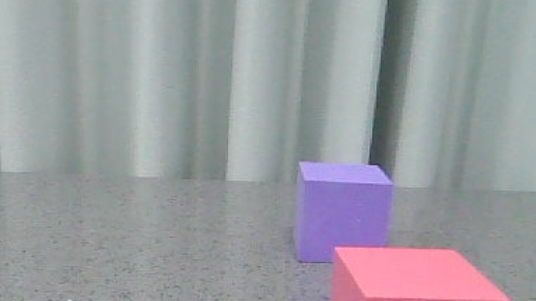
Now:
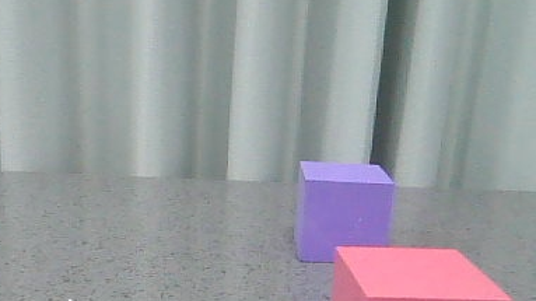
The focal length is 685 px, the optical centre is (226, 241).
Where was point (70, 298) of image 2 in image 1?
[70, 299]
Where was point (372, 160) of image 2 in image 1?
[371, 160]
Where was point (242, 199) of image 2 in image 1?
[242, 199]
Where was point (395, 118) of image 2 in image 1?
[394, 118]
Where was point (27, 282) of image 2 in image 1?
[26, 282]
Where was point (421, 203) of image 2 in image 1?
[420, 204]
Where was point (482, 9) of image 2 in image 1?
[480, 9]
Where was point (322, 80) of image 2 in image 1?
[321, 81]
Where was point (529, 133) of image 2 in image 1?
[528, 134]
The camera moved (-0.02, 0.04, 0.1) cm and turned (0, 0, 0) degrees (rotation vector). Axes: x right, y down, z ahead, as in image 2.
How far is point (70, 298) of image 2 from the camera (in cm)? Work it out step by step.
In image 1: (70, 299)
Lens distortion: small
Without the rotation = (70, 299) rotated by (0, 0, 0) degrees = (70, 299)
Disparity in y = 299 − 298 = 1 px, too small to triangulate
Depth by eye ≈ 41.1 cm
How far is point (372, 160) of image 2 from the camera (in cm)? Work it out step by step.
In image 1: (371, 160)
Lens distortion: small
Without the rotation = (371, 160) rotated by (0, 0, 0) degrees = (371, 160)
Disparity in x = 371 − 372 = -1 px, too small to triangulate
Depth by eye ≈ 74.4 cm
